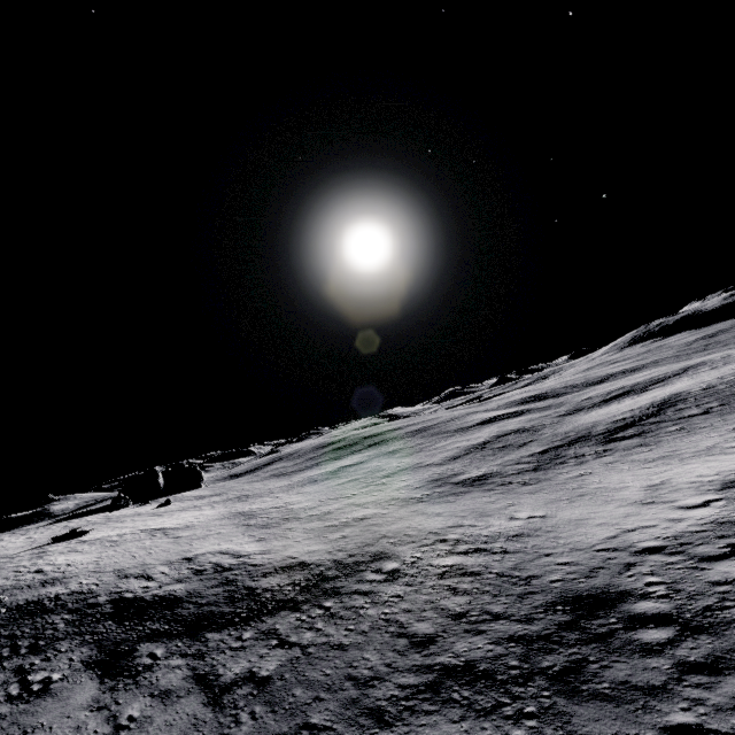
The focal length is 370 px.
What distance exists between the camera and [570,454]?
113 feet

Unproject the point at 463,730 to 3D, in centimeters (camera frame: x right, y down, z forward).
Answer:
(273, 1034, 1045)

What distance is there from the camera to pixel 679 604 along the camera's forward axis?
40.1 ft

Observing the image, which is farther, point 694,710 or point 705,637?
point 705,637

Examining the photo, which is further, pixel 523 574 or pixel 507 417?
pixel 507 417

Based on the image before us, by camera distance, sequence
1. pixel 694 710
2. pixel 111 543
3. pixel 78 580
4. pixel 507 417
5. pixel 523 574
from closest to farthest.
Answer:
pixel 694 710 → pixel 523 574 → pixel 78 580 → pixel 111 543 → pixel 507 417

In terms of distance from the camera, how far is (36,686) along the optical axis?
16953 mm

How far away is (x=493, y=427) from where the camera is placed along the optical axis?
61.6 m

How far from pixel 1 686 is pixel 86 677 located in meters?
3.94

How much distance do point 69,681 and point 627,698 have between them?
74.5ft

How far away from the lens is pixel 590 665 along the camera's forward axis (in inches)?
438

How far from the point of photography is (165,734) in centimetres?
1328

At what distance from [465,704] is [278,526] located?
27.1 metres

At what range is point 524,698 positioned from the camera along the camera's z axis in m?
10.8

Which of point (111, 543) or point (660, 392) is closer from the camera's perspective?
point (111, 543)

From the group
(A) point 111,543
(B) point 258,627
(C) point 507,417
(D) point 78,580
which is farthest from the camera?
(C) point 507,417

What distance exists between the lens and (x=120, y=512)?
63156mm

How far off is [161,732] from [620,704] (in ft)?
50.4

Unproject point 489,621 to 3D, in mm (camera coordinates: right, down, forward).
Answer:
(4813, 10010, 14461)

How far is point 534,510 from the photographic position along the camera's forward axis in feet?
77.9

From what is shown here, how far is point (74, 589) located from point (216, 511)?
2539cm

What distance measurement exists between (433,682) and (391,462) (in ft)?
155

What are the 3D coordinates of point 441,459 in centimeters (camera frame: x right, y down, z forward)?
(971, 1212, 4819)
